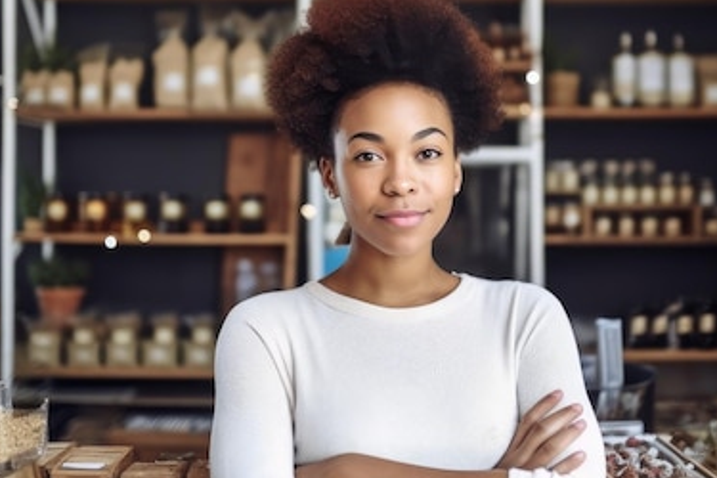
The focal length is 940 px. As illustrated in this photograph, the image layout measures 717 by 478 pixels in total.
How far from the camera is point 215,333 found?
3.47 metres

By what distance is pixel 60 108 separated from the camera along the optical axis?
11.0 feet

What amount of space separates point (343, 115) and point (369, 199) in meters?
0.12

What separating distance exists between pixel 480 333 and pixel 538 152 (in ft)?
7.22

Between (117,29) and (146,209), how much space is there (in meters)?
0.76

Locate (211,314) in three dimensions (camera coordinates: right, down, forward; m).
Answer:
(-0.56, 0.29, 3.67)

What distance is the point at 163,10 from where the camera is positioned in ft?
12.1

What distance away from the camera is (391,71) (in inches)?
48.6

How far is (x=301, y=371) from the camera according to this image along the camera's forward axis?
122cm

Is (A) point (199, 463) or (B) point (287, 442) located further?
(A) point (199, 463)

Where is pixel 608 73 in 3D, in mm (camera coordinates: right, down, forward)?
(1002, -661, 3706)

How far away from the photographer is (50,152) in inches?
145

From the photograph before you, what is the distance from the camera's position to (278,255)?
11.7 feet

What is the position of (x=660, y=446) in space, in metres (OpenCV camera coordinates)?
(0.48, 0.33, 1.51)

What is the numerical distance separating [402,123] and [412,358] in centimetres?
30

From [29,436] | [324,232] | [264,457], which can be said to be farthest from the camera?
[324,232]

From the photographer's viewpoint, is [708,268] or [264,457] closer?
[264,457]

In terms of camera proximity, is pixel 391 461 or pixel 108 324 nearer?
pixel 391 461

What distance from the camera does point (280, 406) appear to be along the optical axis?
3.88 ft

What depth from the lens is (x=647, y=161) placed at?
3543 mm

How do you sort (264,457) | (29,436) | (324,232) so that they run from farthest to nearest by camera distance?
1. (324,232)
2. (29,436)
3. (264,457)

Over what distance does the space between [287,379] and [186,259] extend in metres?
2.60

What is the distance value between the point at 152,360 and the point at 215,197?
62 cm
